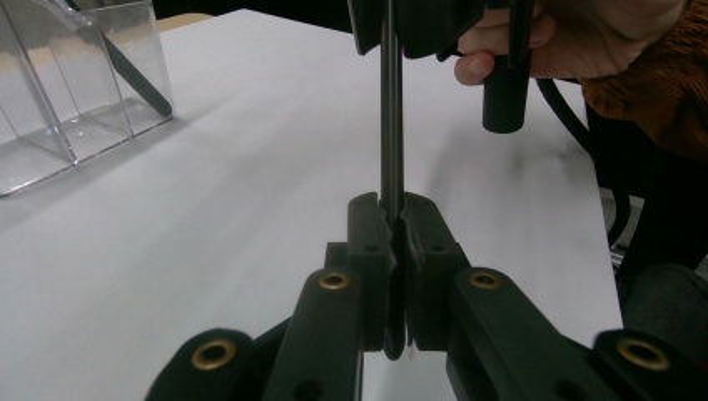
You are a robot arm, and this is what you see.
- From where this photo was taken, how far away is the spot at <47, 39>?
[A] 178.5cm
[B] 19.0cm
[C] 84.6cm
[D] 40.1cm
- B
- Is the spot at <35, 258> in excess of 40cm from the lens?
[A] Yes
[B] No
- B
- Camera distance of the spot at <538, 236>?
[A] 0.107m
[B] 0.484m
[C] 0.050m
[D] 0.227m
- D
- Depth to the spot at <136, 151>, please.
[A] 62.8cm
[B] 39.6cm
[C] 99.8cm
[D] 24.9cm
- D
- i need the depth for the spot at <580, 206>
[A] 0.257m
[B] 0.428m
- A
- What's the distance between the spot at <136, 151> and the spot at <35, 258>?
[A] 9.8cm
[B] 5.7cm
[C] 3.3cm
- A
